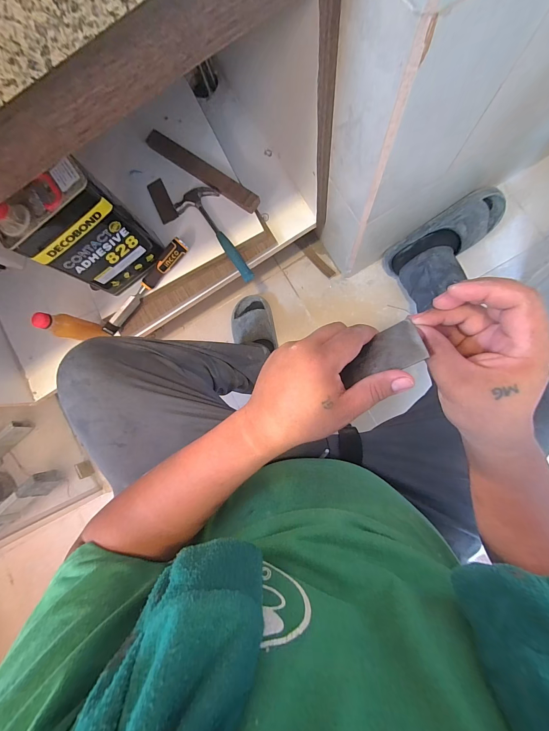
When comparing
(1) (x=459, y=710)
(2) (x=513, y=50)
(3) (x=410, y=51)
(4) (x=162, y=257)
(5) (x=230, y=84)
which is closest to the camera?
(1) (x=459, y=710)

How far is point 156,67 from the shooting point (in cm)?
26.4

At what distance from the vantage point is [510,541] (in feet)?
0.876

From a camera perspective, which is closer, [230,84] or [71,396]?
[71,396]

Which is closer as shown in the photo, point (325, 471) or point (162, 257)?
point (325, 471)

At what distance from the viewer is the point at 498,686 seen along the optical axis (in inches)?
6.19

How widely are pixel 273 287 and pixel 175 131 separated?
16.97 inches

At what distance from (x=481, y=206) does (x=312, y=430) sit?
741 mm

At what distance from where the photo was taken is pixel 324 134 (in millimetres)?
440

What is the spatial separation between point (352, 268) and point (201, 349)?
0.431 m

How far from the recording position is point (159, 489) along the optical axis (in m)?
0.277

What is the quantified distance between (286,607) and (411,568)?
11.3cm

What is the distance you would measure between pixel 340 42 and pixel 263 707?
57.3cm

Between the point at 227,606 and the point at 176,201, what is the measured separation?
75.1 centimetres

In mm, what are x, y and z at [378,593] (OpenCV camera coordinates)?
(79, 174, 221)

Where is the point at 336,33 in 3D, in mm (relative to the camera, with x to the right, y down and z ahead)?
(70, -373, 320)

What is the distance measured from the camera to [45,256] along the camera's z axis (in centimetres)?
48.5

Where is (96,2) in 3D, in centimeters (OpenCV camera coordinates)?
(-11.9, -24.3, 19.1)

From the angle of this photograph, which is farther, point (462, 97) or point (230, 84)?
point (230, 84)

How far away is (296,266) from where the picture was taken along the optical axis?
0.826 meters

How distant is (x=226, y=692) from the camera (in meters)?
0.137

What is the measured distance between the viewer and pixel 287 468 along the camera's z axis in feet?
1.195

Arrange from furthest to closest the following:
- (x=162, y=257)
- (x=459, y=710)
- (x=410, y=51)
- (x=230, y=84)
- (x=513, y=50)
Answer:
(x=230, y=84) > (x=162, y=257) > (x=513, y=50) > (x=410, y=51) > (x=459, y=710)
